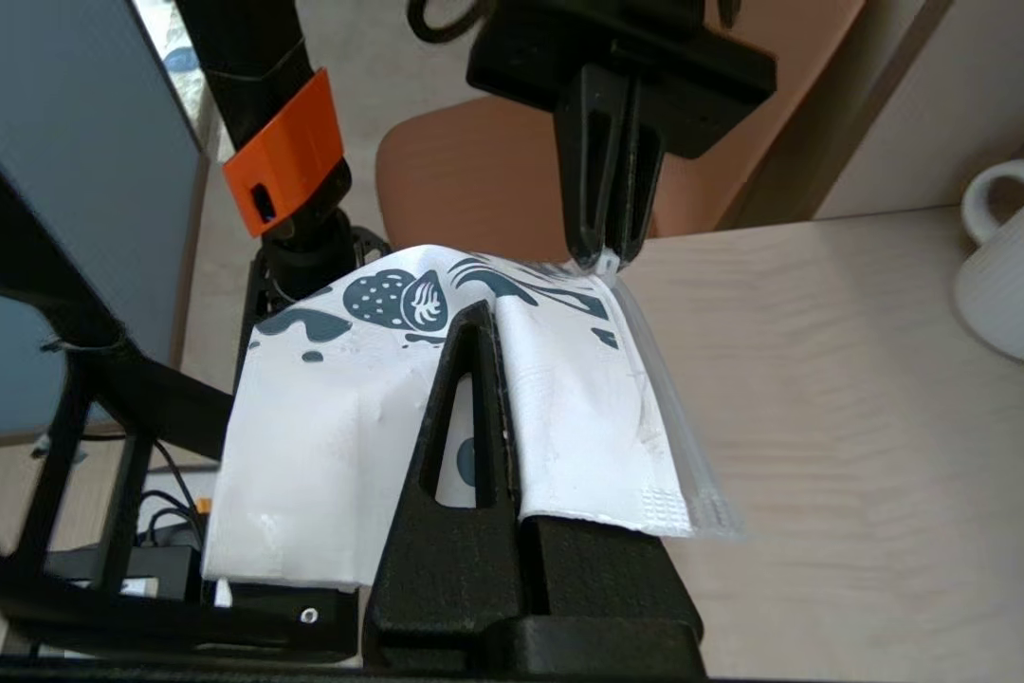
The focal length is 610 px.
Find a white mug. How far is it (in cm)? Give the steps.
Pixel: (1001, 287)
Edges: (1002, 163), (1002, 351)
Span in the image = 351 - 163 = 188 px
True span ~ 11.8 cm
Depth = focal length * true span / span in the image = 610 * 11.8 / 188 = 38.3 cm
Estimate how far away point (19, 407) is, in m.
1.123
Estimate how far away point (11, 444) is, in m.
1.238
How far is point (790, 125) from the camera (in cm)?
59.7
